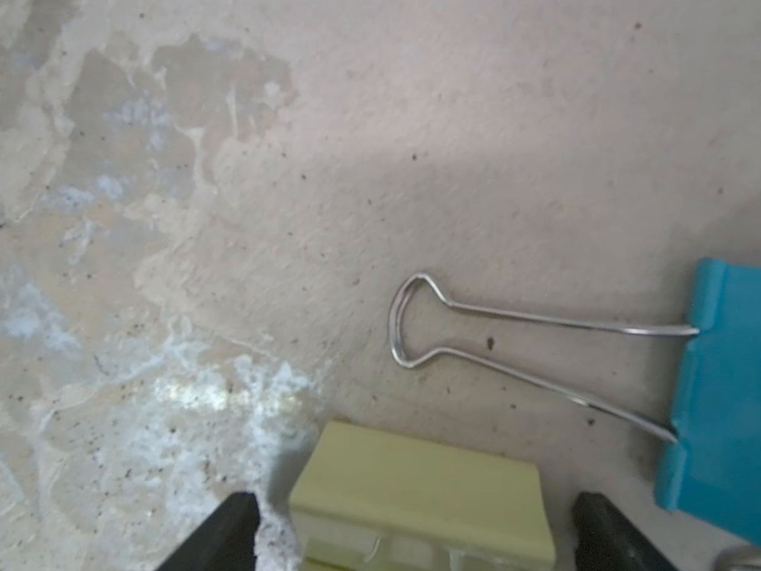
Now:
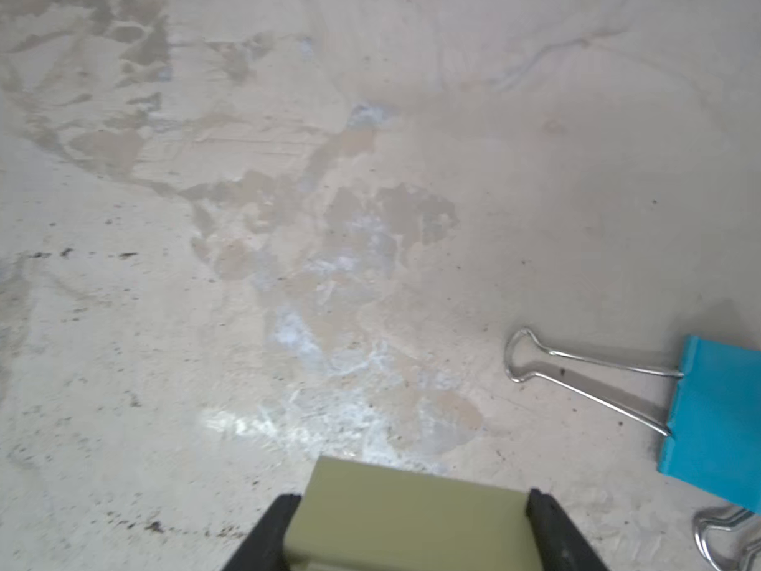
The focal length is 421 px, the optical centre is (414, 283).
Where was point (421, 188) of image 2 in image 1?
[228, 41]
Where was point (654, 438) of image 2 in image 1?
[648, 443]
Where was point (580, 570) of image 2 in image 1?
on the gripper
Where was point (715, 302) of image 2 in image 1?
[748, 198]
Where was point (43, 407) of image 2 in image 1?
out of view
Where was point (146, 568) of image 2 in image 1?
out of view
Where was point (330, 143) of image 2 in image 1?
out of view
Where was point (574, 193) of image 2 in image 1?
[497, 23]
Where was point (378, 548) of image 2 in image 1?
moved
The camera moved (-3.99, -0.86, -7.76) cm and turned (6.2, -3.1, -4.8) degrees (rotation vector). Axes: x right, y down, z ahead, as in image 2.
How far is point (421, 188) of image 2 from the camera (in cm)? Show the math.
Same point in image 1: (228, 41)
Lens distortion: small, but non-square pixels can throw off triangulation
Estimated depth ≈ 19.2 cm
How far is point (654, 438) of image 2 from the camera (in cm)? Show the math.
Same point in image 1: (648, 443)
Lens distortion: small, but non-square pixels can throw off triangulation
Estimated depth ≈ 16.8 cm
